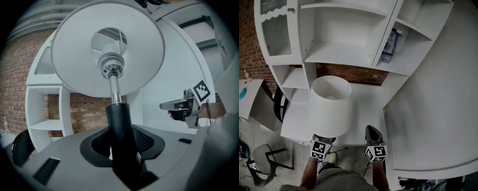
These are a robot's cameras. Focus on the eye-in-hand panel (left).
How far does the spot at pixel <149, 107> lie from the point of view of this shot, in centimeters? 72 centimeters, roughly.
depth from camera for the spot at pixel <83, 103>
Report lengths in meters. It's 0.54 meters away.
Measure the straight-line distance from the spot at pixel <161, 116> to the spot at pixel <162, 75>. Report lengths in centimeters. Roughly 51 centimeters.
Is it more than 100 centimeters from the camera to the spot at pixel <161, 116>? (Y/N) N.
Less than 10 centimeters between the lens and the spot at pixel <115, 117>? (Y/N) Y.
